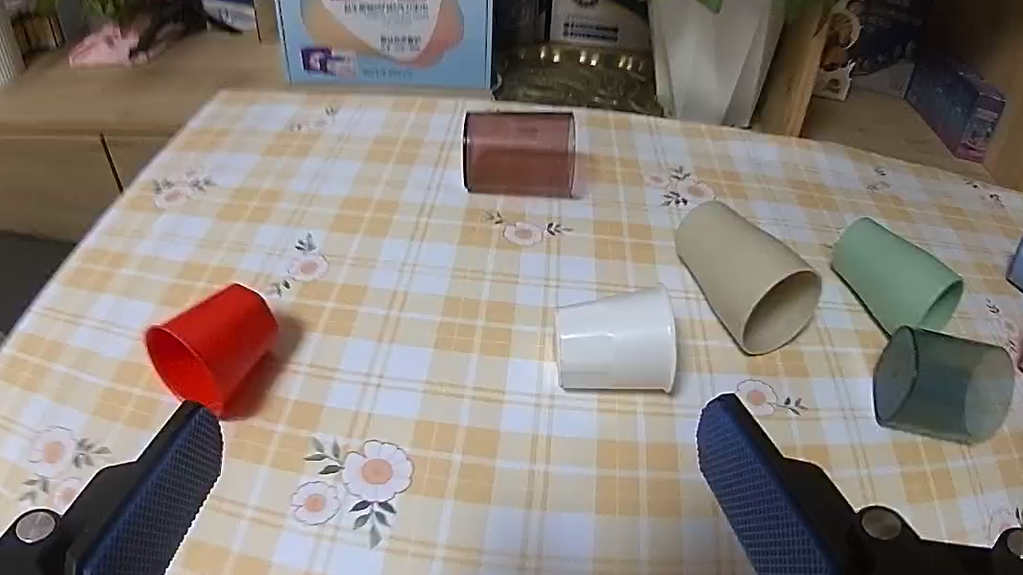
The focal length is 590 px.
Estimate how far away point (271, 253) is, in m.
0.45
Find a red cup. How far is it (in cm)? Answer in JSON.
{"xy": [217, 341], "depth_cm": 31.4}
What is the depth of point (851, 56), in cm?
71.1
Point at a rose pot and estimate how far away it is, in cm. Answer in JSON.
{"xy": [708, 55], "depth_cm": 58.0}
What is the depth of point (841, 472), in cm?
28.8
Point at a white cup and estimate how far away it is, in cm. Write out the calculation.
Pixel: (617, 341)
Opposite edges: (556, 338), (675, 338)
Apparent size = 675 - 556 = 119 px
Physical size ≈ 6.8 cm
Distance = focal length × physical size / apparent size = 590 × 6.8 / 119 = 33.7 cm
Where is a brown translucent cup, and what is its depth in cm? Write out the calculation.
Pixel: (516, 155)
Opposite edges: (464, 153), (575, 155)
Apparent size = √((575 - 464)² + (155 - 153)²) = 111 px
Physical size ≈ 9.1 cm
Distance = focal length × physical size / apparent size = 590 × 9.1 / 111 = 48.4 cm
